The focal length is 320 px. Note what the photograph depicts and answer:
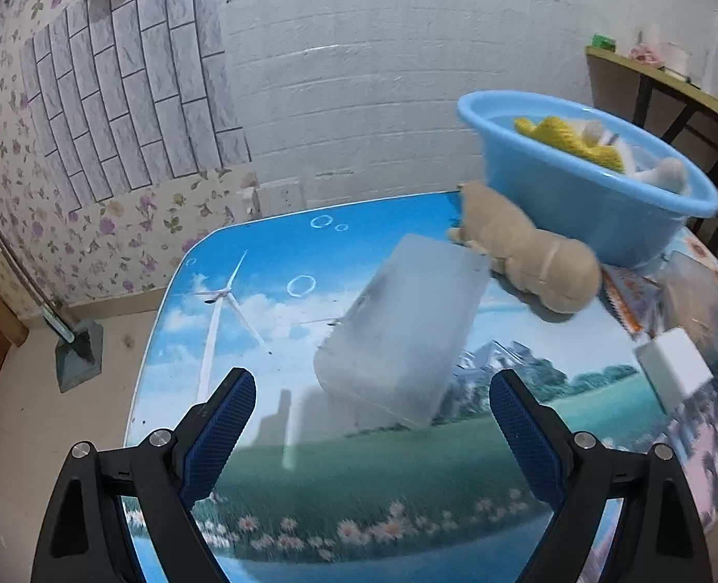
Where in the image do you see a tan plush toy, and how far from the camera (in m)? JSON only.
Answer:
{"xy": [530, 253], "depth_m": 0.164}

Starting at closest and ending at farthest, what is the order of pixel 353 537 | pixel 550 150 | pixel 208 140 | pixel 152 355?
pixel 353 537
pixel 550 150
pixel 152 355
pixel 208 140

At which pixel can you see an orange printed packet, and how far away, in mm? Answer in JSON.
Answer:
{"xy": [634, 295], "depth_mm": 151}

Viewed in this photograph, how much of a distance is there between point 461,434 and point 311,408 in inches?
3.00

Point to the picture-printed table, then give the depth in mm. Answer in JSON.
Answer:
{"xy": [276, 310], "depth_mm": 208}

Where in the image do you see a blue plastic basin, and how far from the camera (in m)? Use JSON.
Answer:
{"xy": [592, 207], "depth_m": 0.151}

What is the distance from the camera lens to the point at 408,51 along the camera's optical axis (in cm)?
52.8

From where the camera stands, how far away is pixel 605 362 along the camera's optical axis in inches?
5.79

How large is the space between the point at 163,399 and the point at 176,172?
704mm

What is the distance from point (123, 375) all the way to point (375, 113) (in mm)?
1073

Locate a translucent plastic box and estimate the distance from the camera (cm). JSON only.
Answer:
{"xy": [400, 336], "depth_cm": 14.8}

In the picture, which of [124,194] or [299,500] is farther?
[124,194]

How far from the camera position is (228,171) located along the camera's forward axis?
2.266 feet

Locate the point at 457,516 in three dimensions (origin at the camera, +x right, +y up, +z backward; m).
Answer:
(0.042, -0.099, -0.109)

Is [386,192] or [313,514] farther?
[386,192]

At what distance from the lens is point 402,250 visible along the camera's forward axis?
0.623 ft

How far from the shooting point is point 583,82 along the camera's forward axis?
0.551m

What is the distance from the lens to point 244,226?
290mm

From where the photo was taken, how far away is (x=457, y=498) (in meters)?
0.115

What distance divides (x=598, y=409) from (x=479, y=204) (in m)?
0.149

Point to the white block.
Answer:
[673,367]

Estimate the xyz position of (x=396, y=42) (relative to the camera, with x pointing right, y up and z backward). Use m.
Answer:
(0.074, 0.522, -0.512)

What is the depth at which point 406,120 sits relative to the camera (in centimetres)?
65.0
